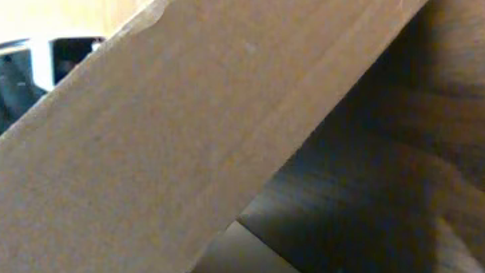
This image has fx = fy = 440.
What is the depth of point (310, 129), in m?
0.086
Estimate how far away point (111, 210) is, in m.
0.070
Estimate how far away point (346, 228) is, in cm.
14.8
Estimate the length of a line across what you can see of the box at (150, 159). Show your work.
Real span ≈ 3.6 cm
Endpoints: (70, 75), (218, 232)
Apparent span = √((218 - 70)² + (232 - 75)²) = 216 px
